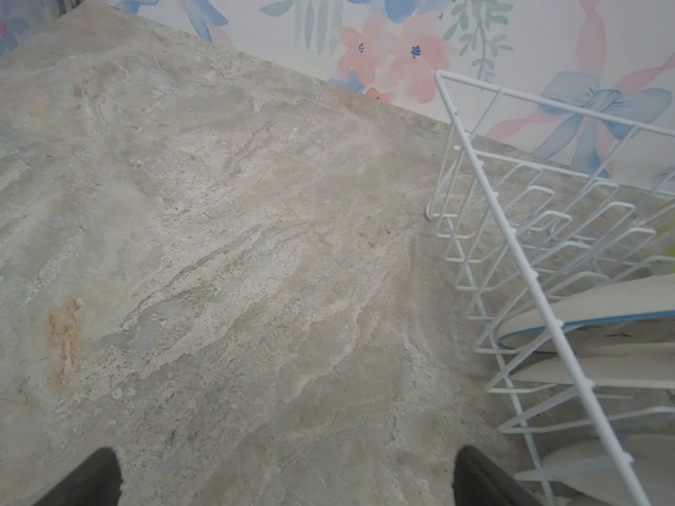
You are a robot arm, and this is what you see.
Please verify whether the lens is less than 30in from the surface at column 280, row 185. yes
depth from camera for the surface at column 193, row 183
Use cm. approximately 29.5cm
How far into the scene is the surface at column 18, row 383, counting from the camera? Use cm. approximately 16.8cm
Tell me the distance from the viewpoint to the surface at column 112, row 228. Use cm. approximately 24.3cm
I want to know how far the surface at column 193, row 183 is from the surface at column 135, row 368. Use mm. approximately 160mm
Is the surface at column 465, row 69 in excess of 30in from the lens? no
